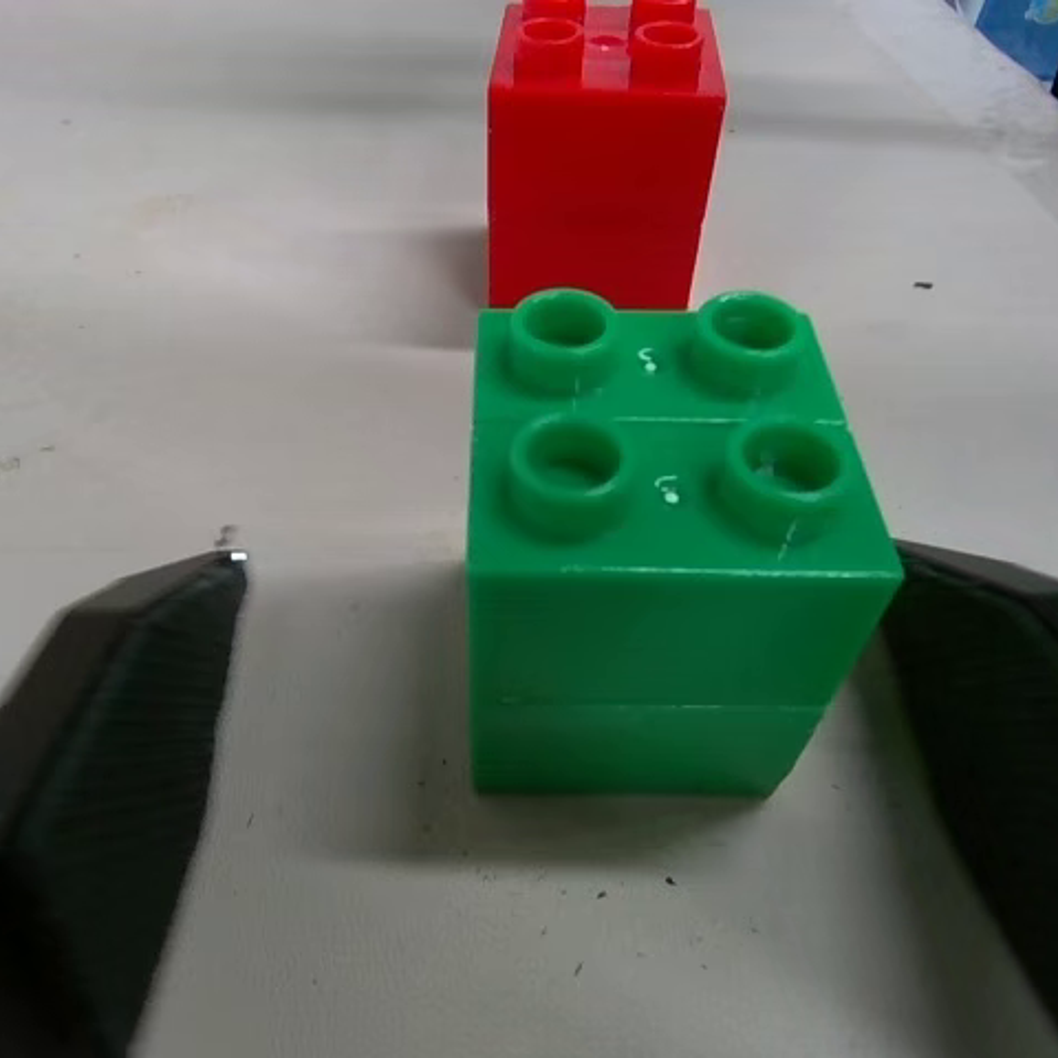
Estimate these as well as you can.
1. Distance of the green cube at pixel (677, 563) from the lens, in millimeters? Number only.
66
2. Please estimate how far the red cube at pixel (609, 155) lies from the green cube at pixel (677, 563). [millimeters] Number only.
74
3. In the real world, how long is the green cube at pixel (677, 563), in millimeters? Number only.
48
